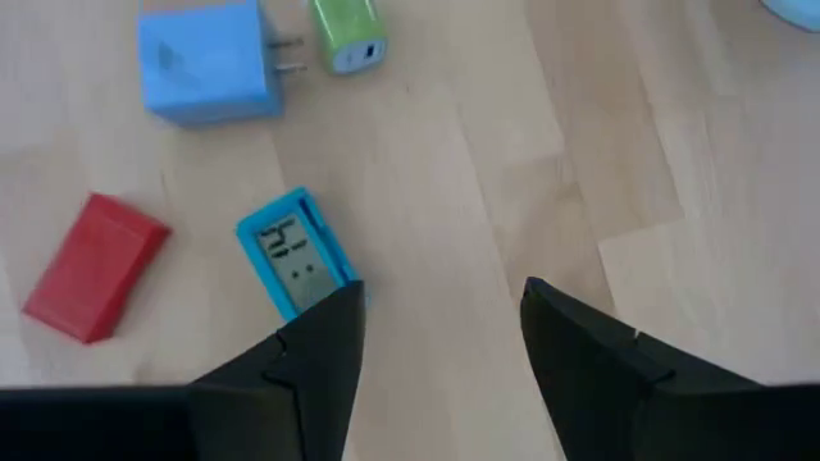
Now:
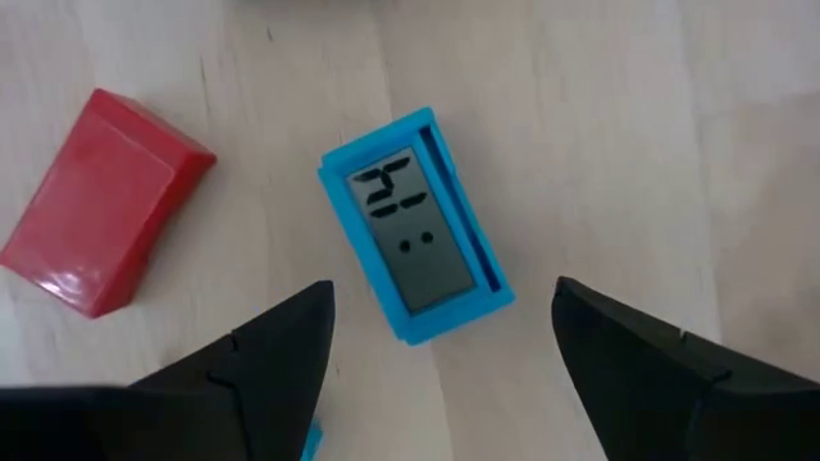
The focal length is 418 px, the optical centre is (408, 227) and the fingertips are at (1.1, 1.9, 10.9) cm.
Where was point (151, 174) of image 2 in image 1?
[128, 244]
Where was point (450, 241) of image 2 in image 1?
[324, 269]
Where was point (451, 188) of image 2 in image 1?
[322, 236]
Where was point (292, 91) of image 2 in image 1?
[220, 183]
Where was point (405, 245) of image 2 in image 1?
[295, 274]
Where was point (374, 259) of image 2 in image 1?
[275, 284]
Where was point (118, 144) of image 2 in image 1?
[106, 226]
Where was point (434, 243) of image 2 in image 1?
[314, 271]
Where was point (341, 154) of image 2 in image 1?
[250, 220]
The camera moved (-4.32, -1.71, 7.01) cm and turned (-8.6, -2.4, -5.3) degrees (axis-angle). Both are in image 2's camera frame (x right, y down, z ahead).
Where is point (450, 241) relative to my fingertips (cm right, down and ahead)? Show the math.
Match in image 1: (324, 269)
Lens distortion: small
Without the rotation = (324, 269) rotated by (8.6, 2.4, 5.3) degrees = (342, 199)
Disparity in x = 342 − 450 = -108 px
Pixels from centre = 342 − 408 = -66 px
Depth = (focal length × move right − pixels from centre × move ahead) ÷ disparity = (418 × (-4.32) − (-66) × 7.01) ÷ (-108) = (-1805.76 − (-462.66)) ÷ (-108) = -1343.1 ÷ (-108) = 12.4 cm
Right of the camera = (x − centre x) × depth ÷ focal length = (450 − 408) × 12.4 ÷ 418 = 1.2 cm
Down from the camera = (y − centre y) × depth ÷ focal length = (241 − 227) × 12.4 ÷ 418 = 0.4 cm
Offset = (right, down, depth) − fingertips = (1.2, 0.4, 12.4) − (1.1, 1.9, 10.9) = (0.1, -1.5, 1.5) cm
Between the fingers? no
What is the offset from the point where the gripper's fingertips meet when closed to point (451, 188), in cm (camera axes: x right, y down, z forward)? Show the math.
Match in image 1: (322, 236)
Lens distortion: small
Without the rotation = (322, 236) rotated by (8.6, 2.4, 5.3) degrees = (342, 166)
Disparity in x = 342 − 451 = -109 px
Pixels from centre = 342 − 408 = -66 px
Depth = (focal length × move right − pixels from centre × move ahead) ÷ disparity = (418 × (-4.32) − (-66) × 7.01) ÷ (-109) = (-1805.76 − (-462.66)) ÷ (-109) = -1343.1 ÷ (-109) = 12.3 cm
Right of the camera = (x − centre x) × depth ÷ focal length = (451 − 408) × 12.3 ÷ 418 = 1.3 cm
Down from the camera = (y − centre y) × depth ÷ focal length = (188 − 227) × 12.3 ÷ 418 = -1.1 cm
Offset = (right, down, depth) − fingertips = (1.3, -1.1, 12.3) − (1.1, 1.9, 10.9) = (0.2, -3.0, 1.4) cm
Between the fingers? no
